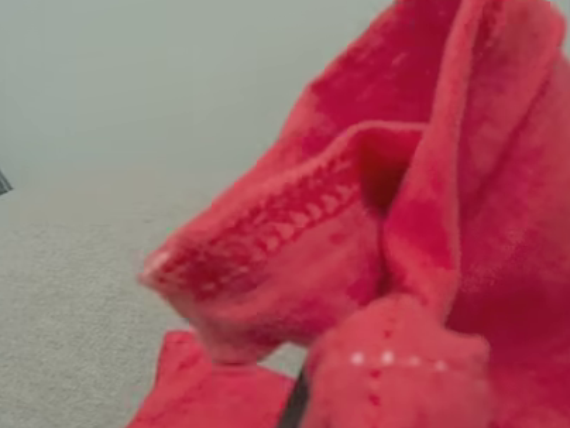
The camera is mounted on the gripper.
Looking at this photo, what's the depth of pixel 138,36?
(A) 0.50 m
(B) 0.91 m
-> (B) 0.91 m
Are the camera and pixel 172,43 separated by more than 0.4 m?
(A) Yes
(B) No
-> (A) Yes
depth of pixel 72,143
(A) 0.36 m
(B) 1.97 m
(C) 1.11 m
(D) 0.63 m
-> (C) 1.11 m
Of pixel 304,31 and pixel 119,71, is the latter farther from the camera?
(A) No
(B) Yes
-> (B) Yes
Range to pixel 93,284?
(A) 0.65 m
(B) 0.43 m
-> (B) 0.43 m
